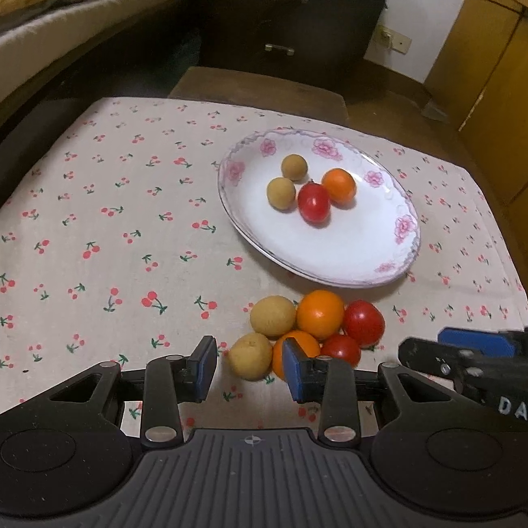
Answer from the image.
| the small orange at pixel (321, 308) - width | 3.3cm |
| sensor-to-white floral plate distance | 26.7cm |
